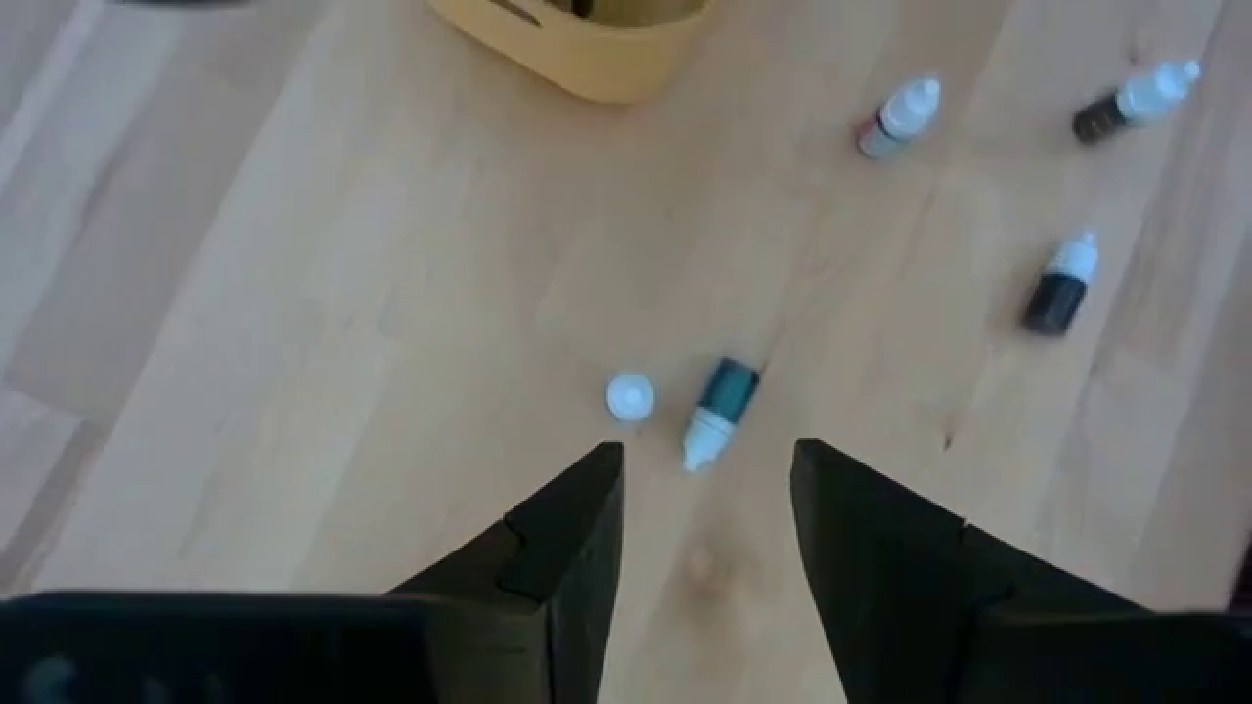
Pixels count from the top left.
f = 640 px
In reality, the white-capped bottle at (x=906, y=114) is 0.02 meters wide.
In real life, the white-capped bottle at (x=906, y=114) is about 0.04 meters long.
